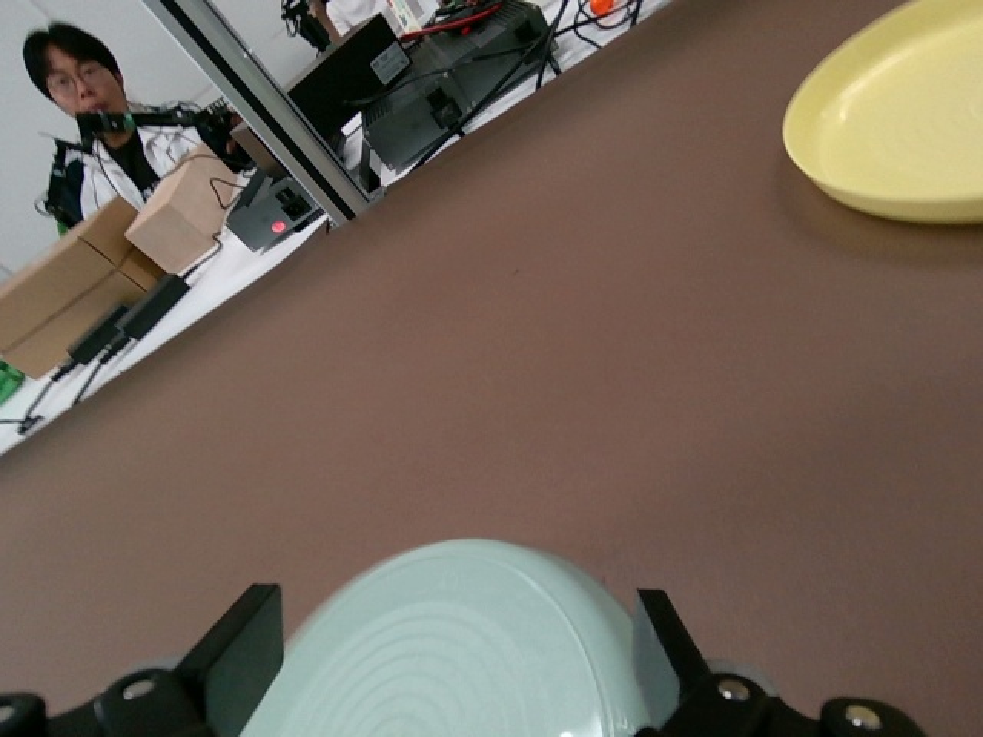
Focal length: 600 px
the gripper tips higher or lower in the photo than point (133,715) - Higher
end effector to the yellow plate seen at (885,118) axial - 14.6 centimeters
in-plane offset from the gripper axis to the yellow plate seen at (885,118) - Right by 20.4 centimeters, up by 17.8 centimeters
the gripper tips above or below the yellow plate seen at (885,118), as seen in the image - Below
